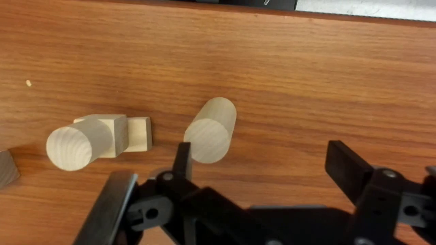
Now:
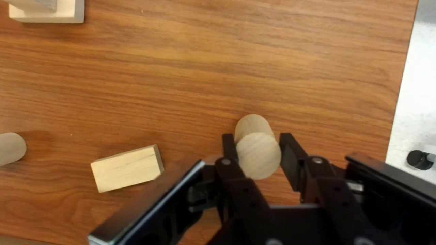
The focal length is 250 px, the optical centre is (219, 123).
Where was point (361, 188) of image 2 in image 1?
on the gripper
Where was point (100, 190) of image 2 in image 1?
out of view
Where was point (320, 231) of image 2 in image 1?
on the gripper
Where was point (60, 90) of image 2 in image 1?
hidden
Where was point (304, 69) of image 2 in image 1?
hidden
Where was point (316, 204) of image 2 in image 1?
on the gripper
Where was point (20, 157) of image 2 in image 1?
out of view
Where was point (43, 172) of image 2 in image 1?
out of view
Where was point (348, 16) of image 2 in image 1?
[411, 126]
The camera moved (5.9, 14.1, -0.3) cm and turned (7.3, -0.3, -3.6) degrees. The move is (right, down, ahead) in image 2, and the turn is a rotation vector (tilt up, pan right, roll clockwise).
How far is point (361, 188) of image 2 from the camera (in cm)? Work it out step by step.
Same point in image 1: it moves with the camera, so can't triangulate
Estimated depth ≈ 10.5 cm
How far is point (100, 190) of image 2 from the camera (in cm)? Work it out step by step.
Same point in image 1: out of view, so can't triangulate
Estimated depth ≈ 23.8 cm
